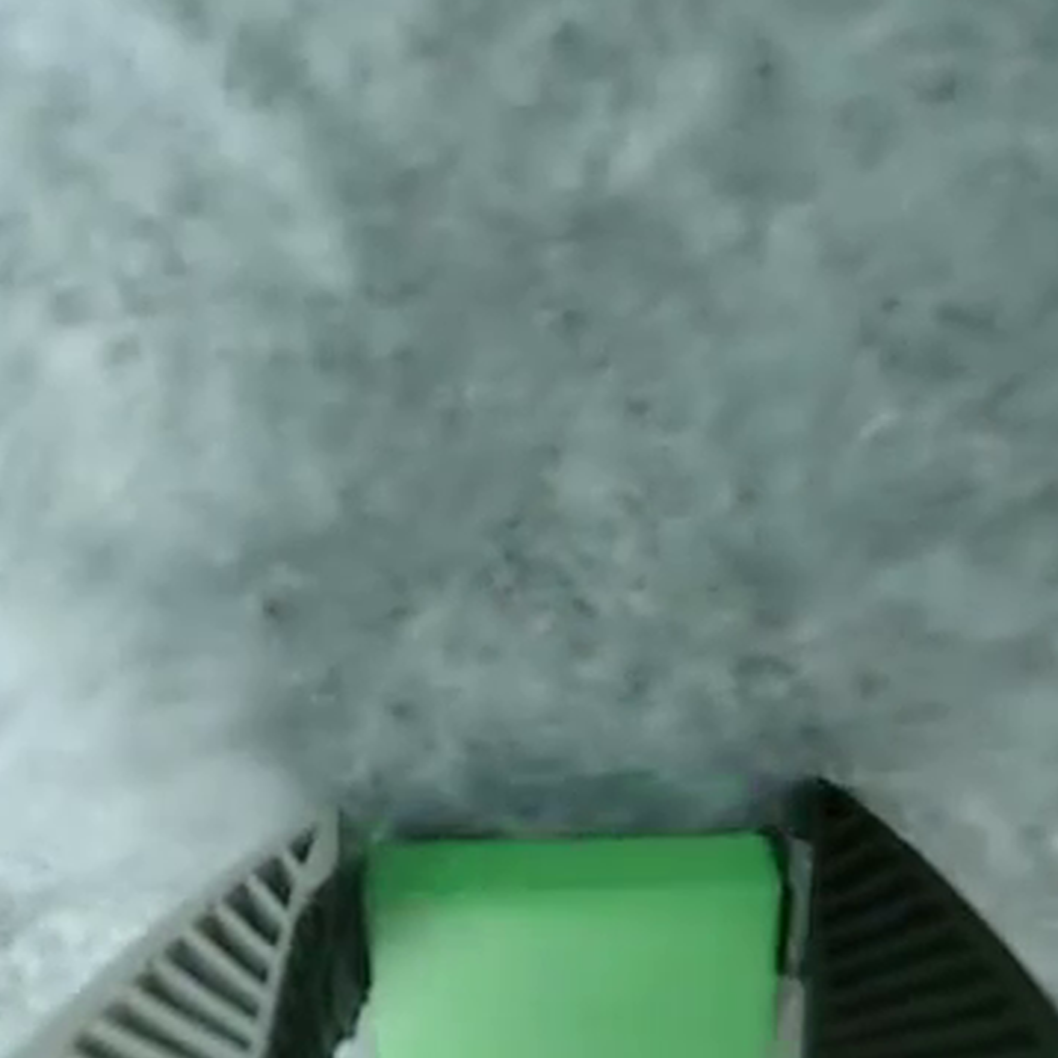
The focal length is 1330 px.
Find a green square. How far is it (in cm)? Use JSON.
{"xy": [571, 988], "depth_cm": 10.9}
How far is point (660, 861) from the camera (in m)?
0.108
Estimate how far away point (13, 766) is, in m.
0.105
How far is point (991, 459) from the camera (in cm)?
9.6
